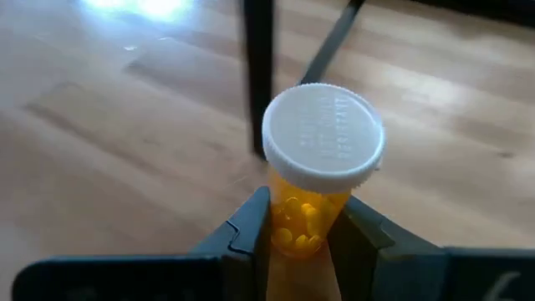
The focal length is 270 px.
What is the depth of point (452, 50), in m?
0.173
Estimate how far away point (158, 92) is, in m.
0.139
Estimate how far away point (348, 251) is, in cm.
7.5
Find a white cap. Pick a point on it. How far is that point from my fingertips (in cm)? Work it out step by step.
Where the fingertips would meet: at (299, 196), depth ≈ 10.9 cm
White cap: at (322, 124), depth ≈ 5.9 cm
Forward = object depth - fingertip depth = 5.9 - 10.9 = -5.0 cm
Right of the fingertips ≈ 0.0 cm
Down from the fingertips ≈ -2.4 cm
Straight-line distance = sqrt(forward^2 + right^2 + down^2) = sqrt((-5.0)^2 + 0.0^2 + (-2.4)^2) = 5.5 cm
